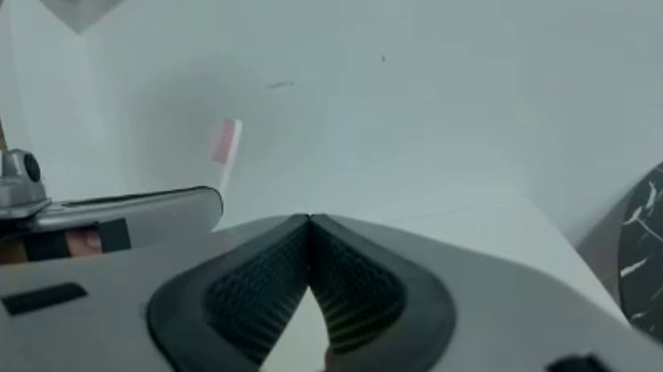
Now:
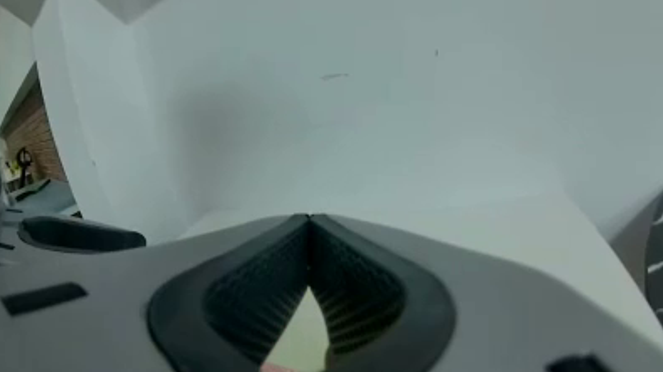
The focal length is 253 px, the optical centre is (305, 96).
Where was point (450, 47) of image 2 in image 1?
[398, 51]
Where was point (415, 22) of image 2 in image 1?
[361, 26]
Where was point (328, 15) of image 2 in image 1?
[273, 21]
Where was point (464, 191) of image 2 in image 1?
[419, 200]
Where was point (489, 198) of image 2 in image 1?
[447, 206]
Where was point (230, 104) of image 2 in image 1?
[179, 114]
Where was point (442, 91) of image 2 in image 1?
[391, 97]
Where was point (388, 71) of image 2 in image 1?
[335, 77]
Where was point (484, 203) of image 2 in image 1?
[442, 212]
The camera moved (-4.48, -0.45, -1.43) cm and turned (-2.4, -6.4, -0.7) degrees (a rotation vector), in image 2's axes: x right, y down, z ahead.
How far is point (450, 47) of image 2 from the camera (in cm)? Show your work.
Match in image 1: (398, 51)
Lens distortion: too large to triangulate
Depth by eye ≈ 36.2 cm
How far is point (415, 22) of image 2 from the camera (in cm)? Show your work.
Match in image 1: (361, 26)
Lens distortion: too large to triangulate
Depth by eye ≈ 37.5 cm
